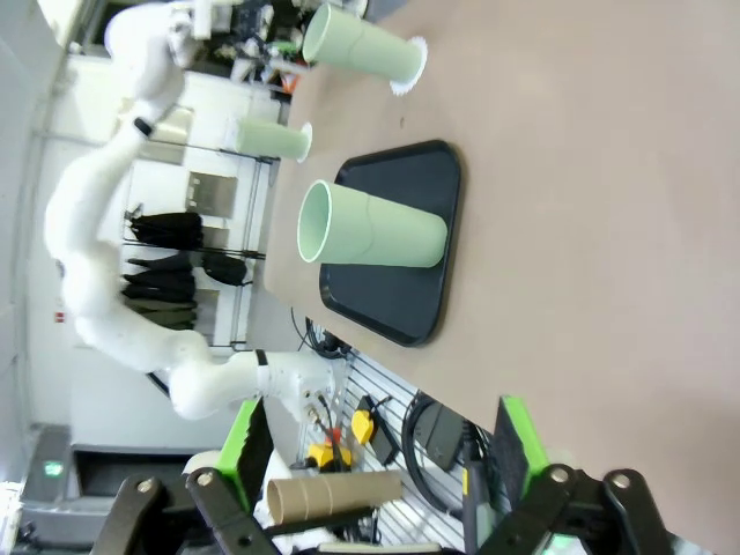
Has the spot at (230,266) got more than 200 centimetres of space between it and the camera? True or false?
true

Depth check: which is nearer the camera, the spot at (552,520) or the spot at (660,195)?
the spot at (552,520)

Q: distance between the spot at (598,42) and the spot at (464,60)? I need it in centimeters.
20.2 centimetres

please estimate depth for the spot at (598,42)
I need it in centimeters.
30.7 centimetres

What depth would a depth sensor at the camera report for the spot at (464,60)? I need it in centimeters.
47.5 centimetres

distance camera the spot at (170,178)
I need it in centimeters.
374.0 centimetres

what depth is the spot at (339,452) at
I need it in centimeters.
91.3 centimetres

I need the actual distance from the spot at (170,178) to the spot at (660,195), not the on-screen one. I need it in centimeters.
424.2 centimetres

